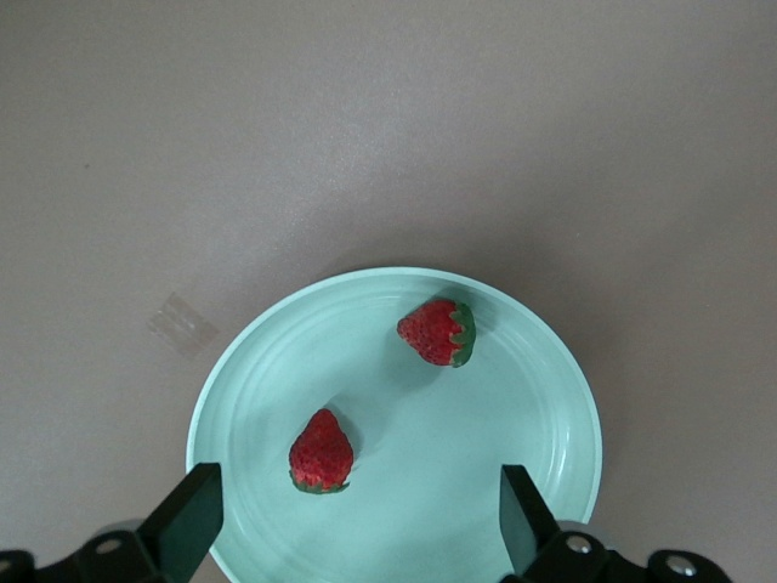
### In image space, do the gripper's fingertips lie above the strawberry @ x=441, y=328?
No.

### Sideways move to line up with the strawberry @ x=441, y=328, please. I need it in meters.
0.032 m right, more or less.

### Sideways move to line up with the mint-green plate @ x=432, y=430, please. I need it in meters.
0.031 m right, more or less.

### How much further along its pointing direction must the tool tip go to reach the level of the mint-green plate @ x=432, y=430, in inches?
About 3.0 in along the axis.

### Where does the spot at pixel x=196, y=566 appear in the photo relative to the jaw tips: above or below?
In the photo, the spot at pixel x=196, y=566 is below the jaw tips.

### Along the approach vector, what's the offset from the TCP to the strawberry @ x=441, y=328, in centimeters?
The strawberry @ x=441, y=328: 4.7 cm.

